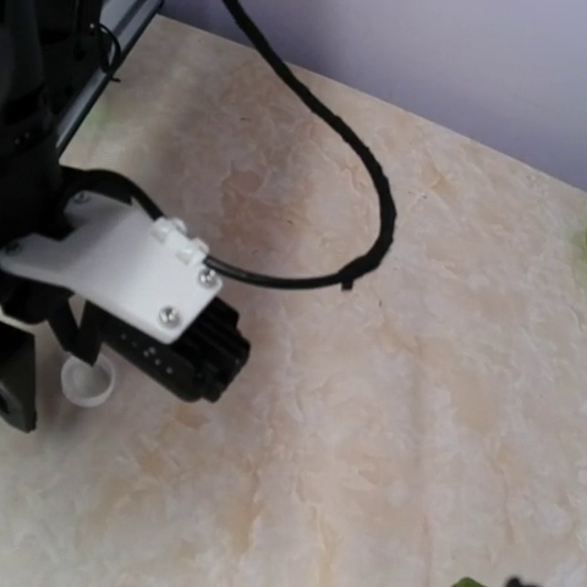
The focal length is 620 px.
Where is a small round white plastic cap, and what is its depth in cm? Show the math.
Location: (87, 385)
Endpoints: (61, 380), (115, 380)
Span in the image = 115 - 61 = 54 px
Physical span ≈ 3.0 cm
Depth = focal length · physical span / span in the image = 620 · 3.0 / 54 = 34.4 cm
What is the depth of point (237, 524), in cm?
32.6
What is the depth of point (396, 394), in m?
0.415
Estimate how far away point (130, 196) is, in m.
0.255
